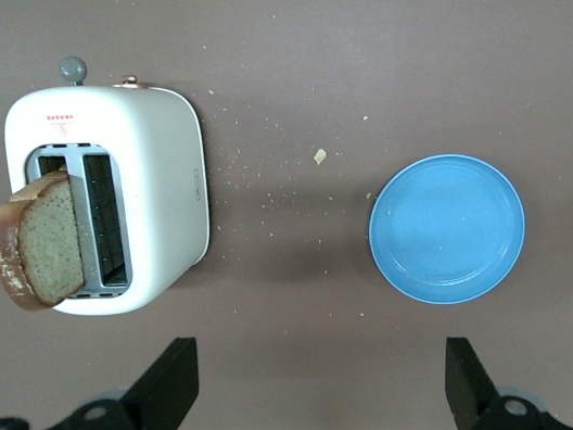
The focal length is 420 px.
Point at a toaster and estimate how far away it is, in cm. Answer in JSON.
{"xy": [125, 138], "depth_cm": 38.0}
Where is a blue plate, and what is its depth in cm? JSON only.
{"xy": [446, 236], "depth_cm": 55.7}
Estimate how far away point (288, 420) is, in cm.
61.6
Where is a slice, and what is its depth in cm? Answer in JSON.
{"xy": [40, 266], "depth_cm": 34.7}
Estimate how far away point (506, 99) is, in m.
0.529
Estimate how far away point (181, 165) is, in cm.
46.4
